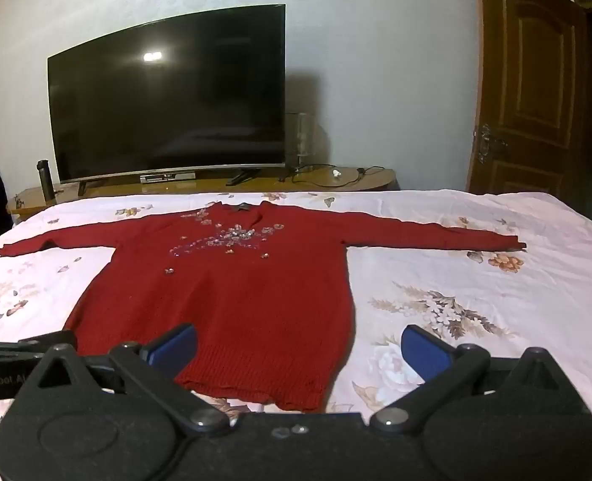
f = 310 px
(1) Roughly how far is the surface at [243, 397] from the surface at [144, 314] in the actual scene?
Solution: about 18.9 centimeters
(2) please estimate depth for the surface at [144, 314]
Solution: about 37.4 centimeters
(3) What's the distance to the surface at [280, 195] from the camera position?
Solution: about 84.5 centimeters
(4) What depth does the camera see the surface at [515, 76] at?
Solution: about 112.1 centimeters
